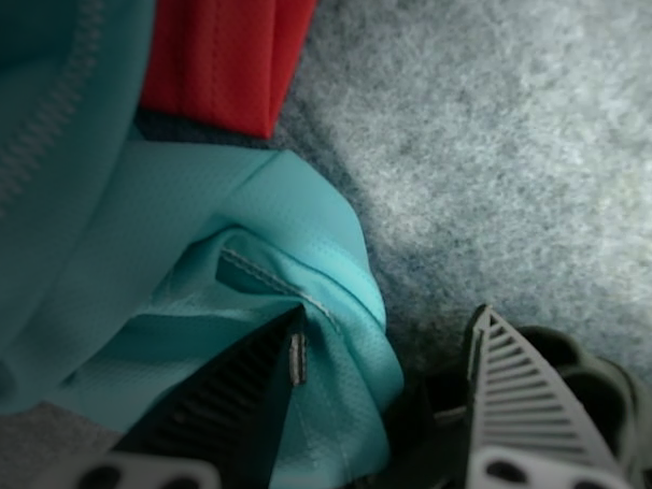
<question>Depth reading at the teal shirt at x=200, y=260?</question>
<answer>10.7 cm</answer>
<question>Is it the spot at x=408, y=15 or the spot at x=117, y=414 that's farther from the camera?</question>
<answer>The spot at x=117, y=414</answer>
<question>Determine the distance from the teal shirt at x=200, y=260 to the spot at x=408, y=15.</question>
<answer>6.5 cm</answer>
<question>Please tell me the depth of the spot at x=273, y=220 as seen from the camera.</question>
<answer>10.0 cm</answer>
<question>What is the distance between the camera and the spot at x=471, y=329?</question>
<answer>11.3 cm</answer>
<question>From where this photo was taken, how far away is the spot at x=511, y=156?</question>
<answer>10.3 cm</answer>
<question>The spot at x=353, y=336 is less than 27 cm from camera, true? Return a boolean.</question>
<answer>True</answer>
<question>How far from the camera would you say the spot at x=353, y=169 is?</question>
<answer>10.5 cm</answer>
